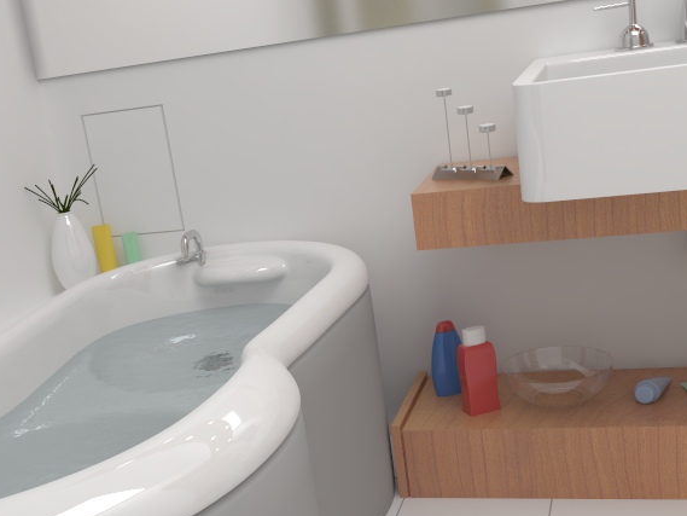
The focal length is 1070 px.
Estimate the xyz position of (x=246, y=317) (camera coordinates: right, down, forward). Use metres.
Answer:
(-0.23, 0.14, 2.56)

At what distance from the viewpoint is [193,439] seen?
50.0 inches

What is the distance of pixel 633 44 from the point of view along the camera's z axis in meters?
2.36

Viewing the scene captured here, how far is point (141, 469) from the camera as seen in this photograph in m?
1.20

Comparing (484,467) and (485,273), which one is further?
(485,273)

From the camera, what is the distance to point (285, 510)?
4.55 ft

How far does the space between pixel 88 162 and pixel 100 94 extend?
0.19 m

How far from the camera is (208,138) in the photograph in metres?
2.75

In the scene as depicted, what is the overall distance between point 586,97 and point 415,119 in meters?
0.69

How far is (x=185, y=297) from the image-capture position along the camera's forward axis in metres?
2.70

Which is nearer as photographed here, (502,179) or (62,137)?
(502,179)

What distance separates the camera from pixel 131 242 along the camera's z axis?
2845 mm

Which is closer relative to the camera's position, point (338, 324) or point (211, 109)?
point (338, 324)

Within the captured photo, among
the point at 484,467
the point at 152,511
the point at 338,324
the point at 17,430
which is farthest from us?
the point at 484,467

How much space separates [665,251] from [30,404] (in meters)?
1.47

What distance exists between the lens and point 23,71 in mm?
2760

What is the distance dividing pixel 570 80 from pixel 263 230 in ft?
3.42

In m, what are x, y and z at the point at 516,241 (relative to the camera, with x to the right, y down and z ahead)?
(0.36, -0.03, 2.26)

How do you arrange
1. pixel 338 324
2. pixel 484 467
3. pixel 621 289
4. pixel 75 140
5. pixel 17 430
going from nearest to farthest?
1. pixel 17 430
2. pixel 338 324
3. pixel 484 467
4. pixel 621 289
5. pixel 75 140

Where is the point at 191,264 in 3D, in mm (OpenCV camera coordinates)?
(-386, 15, 2701)

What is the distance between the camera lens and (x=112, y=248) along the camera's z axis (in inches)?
113

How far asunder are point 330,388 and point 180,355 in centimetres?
40

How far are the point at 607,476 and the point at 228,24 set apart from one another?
4.54 feet
